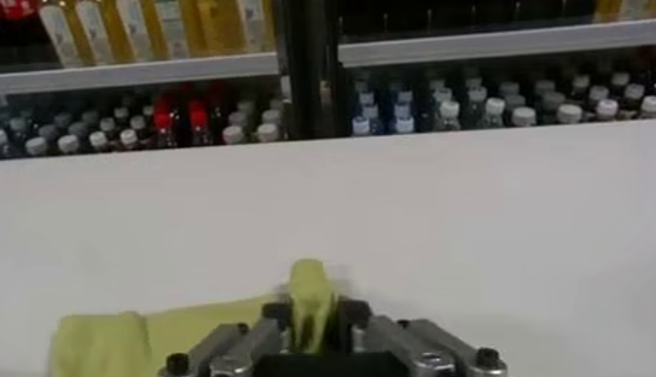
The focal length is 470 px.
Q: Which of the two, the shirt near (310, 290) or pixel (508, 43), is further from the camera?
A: Pixel (508, 43).
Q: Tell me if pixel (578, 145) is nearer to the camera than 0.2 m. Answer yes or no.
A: No.
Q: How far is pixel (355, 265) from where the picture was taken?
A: Roughly 25.5 cm.
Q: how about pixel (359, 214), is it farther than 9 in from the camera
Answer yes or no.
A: Yes.
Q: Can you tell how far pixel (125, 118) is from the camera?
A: Roughly 105.3 cm.
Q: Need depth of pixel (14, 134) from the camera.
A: Roughly 103.2 cm.
